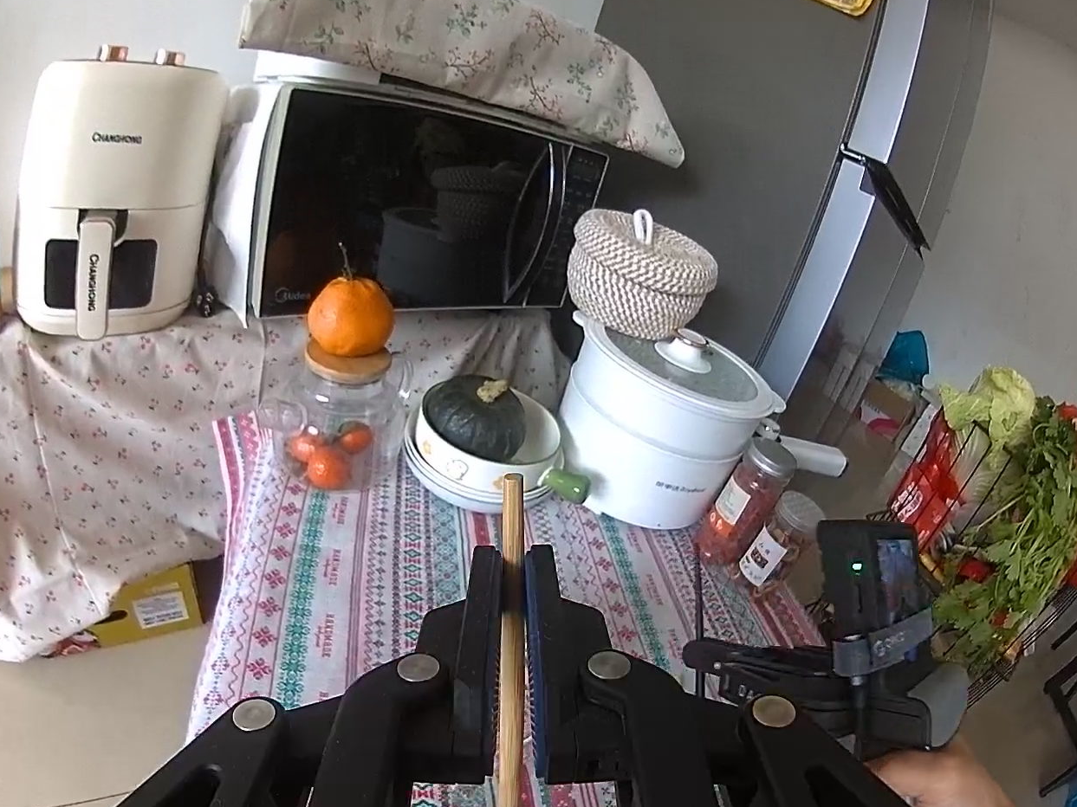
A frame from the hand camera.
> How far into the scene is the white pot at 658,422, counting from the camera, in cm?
51.4 centimetres.
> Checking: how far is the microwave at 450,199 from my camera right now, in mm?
585 millimetres.
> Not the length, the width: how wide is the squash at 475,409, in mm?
107 millimetres.
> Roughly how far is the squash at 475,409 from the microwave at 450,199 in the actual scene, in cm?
26.2 centimetres.
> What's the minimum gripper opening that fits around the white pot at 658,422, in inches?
8.3 inches.
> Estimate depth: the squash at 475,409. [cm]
51.9 centimetres.
